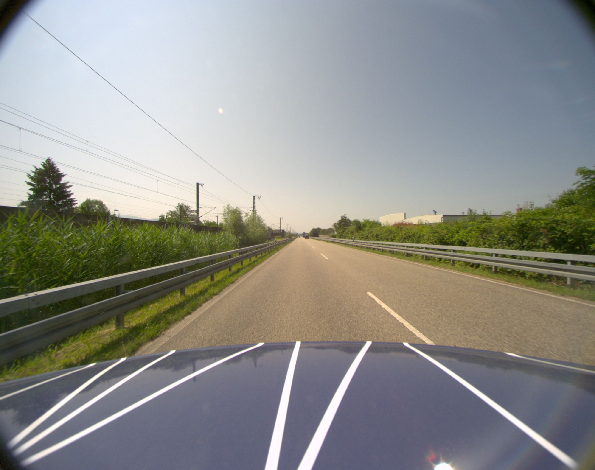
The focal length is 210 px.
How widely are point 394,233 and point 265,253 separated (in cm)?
1283

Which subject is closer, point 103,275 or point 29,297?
point 29,297

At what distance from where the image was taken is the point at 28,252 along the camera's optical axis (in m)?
4.18

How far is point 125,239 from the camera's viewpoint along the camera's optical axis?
6.00m

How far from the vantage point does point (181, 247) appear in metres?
8.49

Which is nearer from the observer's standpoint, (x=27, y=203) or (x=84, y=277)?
(x=84, y=277)

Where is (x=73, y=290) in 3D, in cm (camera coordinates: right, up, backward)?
(-477, -112, -442)

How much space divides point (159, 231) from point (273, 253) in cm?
1119

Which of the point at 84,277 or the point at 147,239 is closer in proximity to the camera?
the point at 84,277

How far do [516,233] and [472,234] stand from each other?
4466 mm

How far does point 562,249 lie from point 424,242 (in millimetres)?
7021

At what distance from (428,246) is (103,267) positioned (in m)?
15.2

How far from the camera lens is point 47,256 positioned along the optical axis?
4.59m

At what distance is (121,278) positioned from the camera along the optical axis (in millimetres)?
6237

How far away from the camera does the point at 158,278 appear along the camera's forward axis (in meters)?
4.63

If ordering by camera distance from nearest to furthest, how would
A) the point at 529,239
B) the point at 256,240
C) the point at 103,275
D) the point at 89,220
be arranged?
the point at 103,275 → the point at 529,239 → the point at 89,220 → the point at 256,240

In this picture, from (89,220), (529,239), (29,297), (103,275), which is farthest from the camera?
(89,220)

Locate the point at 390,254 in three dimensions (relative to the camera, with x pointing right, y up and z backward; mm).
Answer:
(6793, -1271, -15429)

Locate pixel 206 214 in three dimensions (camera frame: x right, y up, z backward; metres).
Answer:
(-20.18, 5.12, -45.88)

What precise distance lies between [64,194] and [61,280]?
75.3m

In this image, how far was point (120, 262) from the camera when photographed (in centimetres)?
561

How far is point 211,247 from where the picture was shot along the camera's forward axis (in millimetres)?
11927

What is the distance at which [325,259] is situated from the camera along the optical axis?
46.2ft
